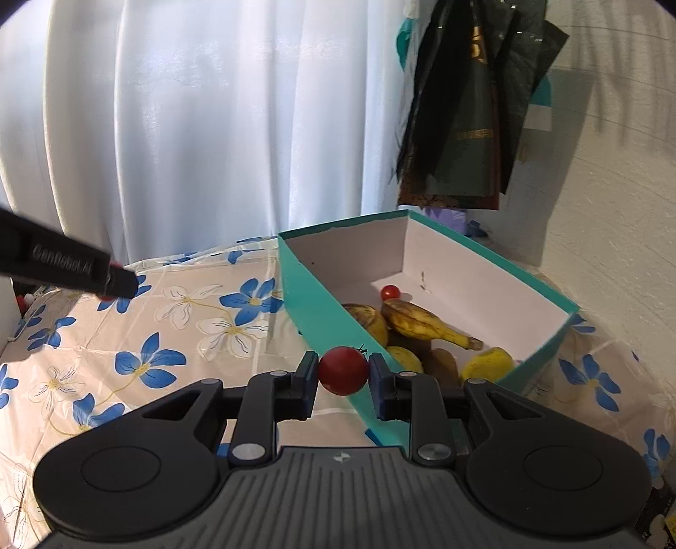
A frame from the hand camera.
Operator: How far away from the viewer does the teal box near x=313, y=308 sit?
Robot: 0.315 m.
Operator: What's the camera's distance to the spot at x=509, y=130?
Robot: 0.339 m.
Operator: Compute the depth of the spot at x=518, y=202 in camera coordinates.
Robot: 0.535 m.
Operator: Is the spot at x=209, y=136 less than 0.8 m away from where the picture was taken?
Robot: Yes.
